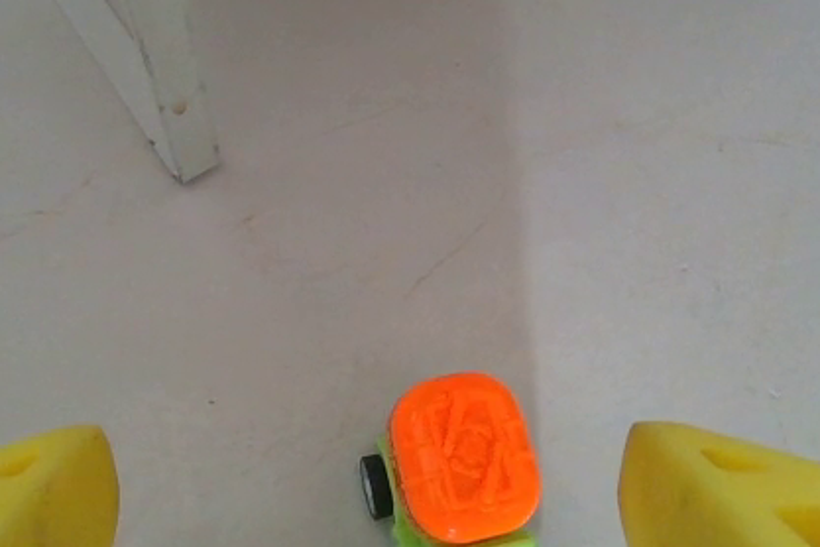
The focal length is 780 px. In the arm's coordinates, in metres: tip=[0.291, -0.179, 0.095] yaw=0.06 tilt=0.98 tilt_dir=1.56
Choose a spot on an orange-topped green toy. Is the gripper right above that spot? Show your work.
Orange-topped green toy: at (453, 473)
Going straight down, the gripper lands at: (329, 532)
Error right in the picture ≈ 0.019 m
Error up in the picture ≈ 0.007 m
Picture right, in the arm's axes = (cos(yaw), sin(yaw)) = (cos(0.06), sin(0.06)) = (0.998, 0.060)
Picture up, in the arm's axes = (-sin(yaw), cos(yaw)) = (-0.060, 0.998)
Move = error right × picture right + error up × picture up = 0.019 × (0.998, 0.060) + 0.007 × (-0.060, 0.998) = (0.019, 0.008) m
New position = tip + move = (0.291, -0.179) + (0.019, 0.008) = (0.310, -0.171) m
Length of the move = √(0.019² + 0.008²) = 0.021 m
Lined up (within 0.02 m)? 0.021 ≥ 0.02, so no
